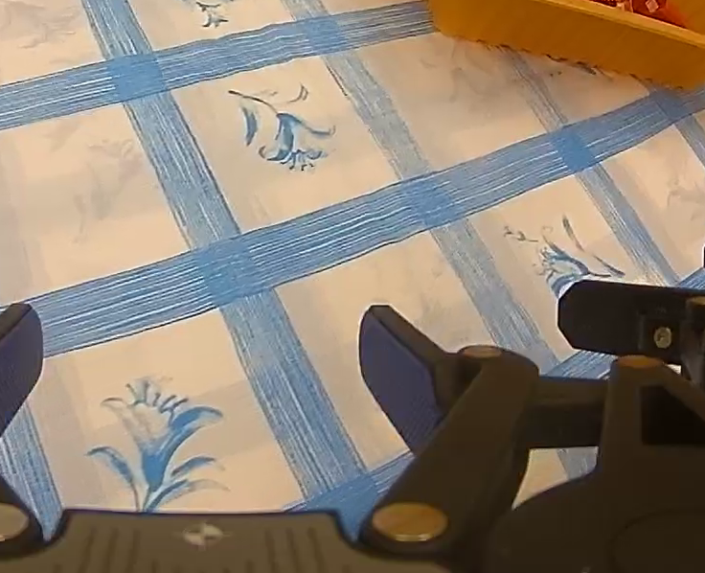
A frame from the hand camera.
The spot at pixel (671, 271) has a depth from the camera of 39 cm.
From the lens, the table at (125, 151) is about 32 cm away.
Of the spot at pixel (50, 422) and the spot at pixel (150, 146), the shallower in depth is the spot at pixel (50, 422).
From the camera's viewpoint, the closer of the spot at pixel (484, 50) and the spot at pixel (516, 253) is the spot at pixel (516, 253).
